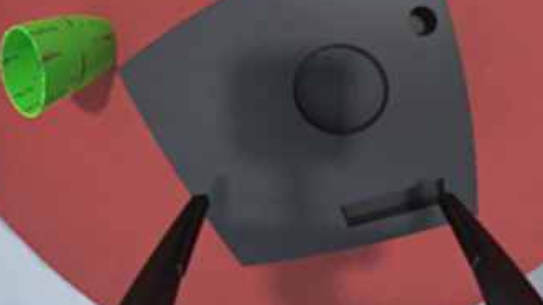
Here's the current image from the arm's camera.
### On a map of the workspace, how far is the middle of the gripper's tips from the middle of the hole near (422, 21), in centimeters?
7 centimeters

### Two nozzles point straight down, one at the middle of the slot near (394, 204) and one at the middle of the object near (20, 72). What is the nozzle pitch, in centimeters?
23 centimeters

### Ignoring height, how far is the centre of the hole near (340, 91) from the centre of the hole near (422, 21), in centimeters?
4 centimeters

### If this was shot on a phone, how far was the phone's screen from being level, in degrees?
31°

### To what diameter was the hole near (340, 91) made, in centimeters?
4 centimeters

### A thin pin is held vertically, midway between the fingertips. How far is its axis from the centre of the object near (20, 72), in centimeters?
19 centimeters

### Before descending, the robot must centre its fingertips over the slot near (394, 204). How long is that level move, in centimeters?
4 centimeters

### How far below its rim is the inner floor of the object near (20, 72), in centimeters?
7 centimeters

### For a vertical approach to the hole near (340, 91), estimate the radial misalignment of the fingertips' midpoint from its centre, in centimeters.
3 centimeters

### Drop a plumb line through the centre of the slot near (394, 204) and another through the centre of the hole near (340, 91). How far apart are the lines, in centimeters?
6 centimeters

